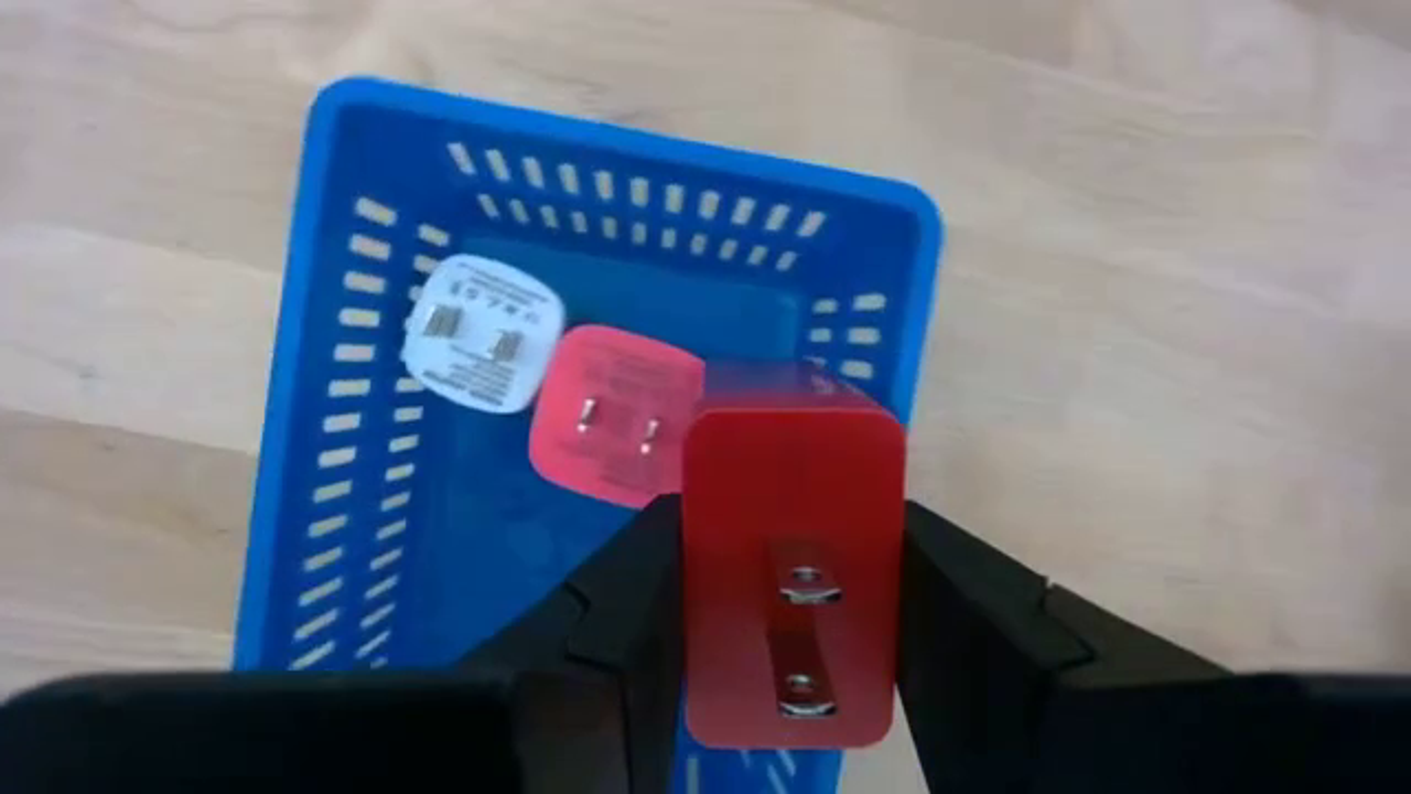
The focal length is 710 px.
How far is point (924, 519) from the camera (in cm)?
9.4
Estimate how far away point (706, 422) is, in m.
0.08
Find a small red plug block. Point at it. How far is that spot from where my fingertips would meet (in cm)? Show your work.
Where the fingertips would meet: at (776, 519), depth ≈ 10.9 cm
Small red plug block: at (620, 393), depth ≈ 14.2 cm
Forward = object depth - fingertip depth = 14.2 - 10.9 = 3.3 cm
Right of the fingertips ≈ -2.8 cm
Down from the fingertips ≈ -1.9 cm
Distance = sqrt(forward^2 + right^2 + down^2) = sqrt(3.3^2 + (-2.8)^2 + (-1.9)^2) = 4.7 cm
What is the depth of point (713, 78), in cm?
17.8
